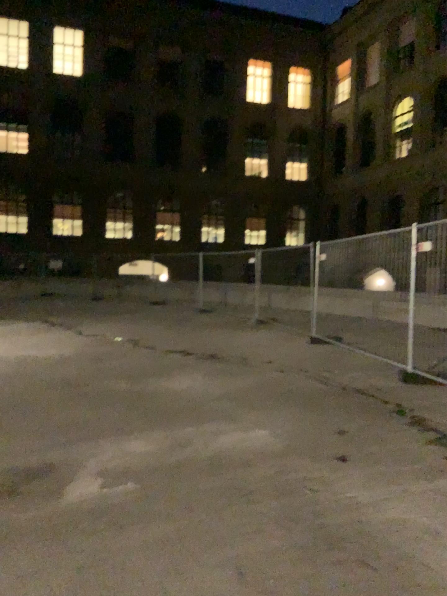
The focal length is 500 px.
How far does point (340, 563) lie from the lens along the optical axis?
7.13 feet

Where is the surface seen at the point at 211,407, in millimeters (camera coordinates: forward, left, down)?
(4738, 102, 1101)

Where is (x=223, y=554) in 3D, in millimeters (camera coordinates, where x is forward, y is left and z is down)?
(2242, -4, 1180)

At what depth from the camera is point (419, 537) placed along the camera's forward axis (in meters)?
2.41

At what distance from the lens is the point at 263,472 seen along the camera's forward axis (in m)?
3.19

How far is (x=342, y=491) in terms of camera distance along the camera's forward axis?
2926mm

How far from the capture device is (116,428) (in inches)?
160

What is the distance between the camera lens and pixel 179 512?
104 inches

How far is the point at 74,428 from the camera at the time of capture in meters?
4.06

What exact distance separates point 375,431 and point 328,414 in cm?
53

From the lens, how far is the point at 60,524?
251 cm

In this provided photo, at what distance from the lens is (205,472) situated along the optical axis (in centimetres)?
318

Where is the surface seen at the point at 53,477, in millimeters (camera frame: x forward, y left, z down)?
(3100, 1050, 1154)

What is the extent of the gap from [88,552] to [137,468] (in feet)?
3.26
